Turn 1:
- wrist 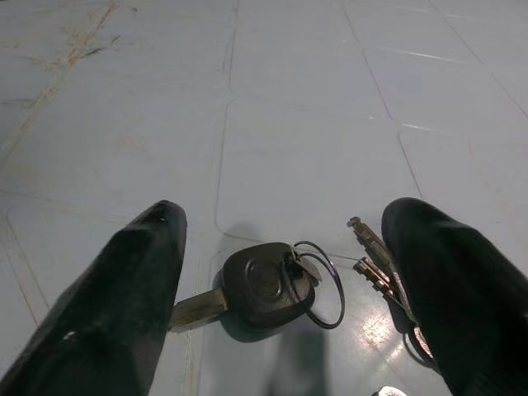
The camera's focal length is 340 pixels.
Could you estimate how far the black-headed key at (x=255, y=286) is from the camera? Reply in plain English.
The estimated depth of the black-headed key at (x=255, y=286) from the camera is 127 millimetres.
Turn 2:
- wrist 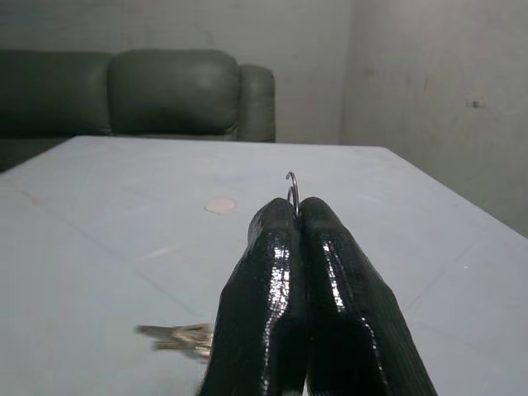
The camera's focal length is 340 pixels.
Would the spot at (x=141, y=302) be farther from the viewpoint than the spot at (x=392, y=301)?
Yes
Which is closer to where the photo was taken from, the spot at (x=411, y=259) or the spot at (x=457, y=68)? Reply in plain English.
Looking at the spot at (x=411, y=259) and the spot at (x=457, y=68), what sits nearer the lens is the spot at (x=411, y=259).
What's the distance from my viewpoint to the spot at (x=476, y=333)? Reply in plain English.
From the look of it, the spot at (x=476, y=333) is 270 millimetres from the camera.
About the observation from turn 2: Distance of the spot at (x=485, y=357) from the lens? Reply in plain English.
The camera is separated from the spot at (x=485, y=357) by 247 millimetres.
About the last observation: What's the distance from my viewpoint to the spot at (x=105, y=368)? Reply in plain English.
The spot at (x=105, y=368) lies at roughly 234 millimetres from the camera.
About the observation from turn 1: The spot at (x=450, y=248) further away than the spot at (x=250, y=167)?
No
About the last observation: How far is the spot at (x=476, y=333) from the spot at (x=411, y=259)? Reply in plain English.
The direct distance between the spot at (x=476, y=333) and the spot at (x=411, y=259) works out to 106 millimetres.
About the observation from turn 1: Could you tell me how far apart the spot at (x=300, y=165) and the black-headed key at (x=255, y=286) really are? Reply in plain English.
Going straight from the spot at (x=300, y=165) to the black-headed key at (x=255, y=286) covers 86 millimetres.
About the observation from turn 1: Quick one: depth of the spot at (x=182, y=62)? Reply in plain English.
The spot at (x=182, y=62) appears at a camera distance of 249 millimetres.
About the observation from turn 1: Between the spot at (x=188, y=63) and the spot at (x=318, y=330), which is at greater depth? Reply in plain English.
Of the two, the spot at (x=188, y=63) and the spot at (x=318, y=330), the farther is the spot at (x=188, y=63).
